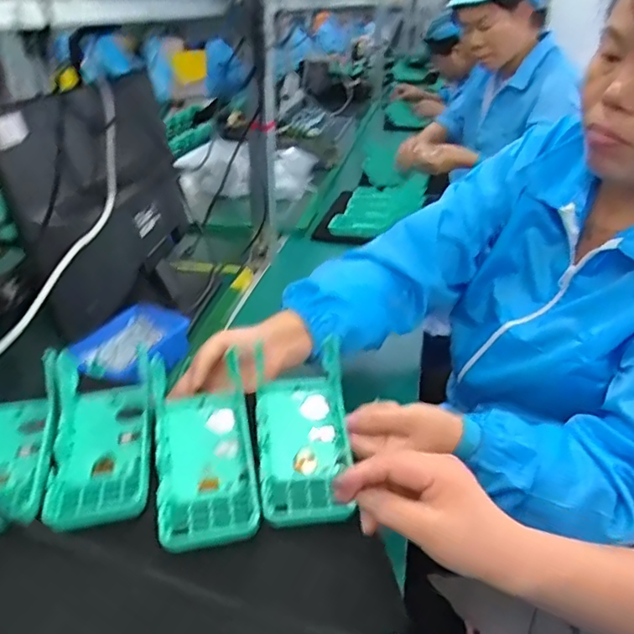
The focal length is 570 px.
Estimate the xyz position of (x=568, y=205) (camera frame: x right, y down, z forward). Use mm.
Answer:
(297, -132, 672)

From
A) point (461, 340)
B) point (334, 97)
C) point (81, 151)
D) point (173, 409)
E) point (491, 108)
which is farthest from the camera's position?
point (334, 97)

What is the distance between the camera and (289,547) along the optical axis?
0.485m

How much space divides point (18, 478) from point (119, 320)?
0.331m

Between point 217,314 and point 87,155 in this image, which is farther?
point 217,314

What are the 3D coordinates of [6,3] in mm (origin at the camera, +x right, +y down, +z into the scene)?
(-244, -246, 447)

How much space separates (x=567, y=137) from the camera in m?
0.669

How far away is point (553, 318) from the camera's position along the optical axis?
69.7 cm

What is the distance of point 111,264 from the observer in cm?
76.1

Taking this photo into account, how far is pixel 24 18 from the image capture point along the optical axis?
1.485 ft

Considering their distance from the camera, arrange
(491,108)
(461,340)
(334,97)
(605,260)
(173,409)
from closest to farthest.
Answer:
(173,409) → (605,260) → (461,340) → (491,108) → (334,97)

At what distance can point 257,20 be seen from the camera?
0.888m

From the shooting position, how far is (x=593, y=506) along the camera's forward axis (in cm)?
56.1

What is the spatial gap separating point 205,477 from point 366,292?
0.319 meters

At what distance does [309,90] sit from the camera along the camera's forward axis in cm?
260.5

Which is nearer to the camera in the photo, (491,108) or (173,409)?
(173,409)

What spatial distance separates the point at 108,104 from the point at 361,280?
0.422m

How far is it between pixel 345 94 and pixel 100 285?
212.6 centimetres

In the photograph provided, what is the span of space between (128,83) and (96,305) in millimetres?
342

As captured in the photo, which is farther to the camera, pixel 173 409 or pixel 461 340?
pixel 461 340

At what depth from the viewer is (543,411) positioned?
71.9cm

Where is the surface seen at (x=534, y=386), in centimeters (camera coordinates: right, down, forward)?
(26.8, 8.5, 70.1)

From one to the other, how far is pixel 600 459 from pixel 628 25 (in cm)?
42.1
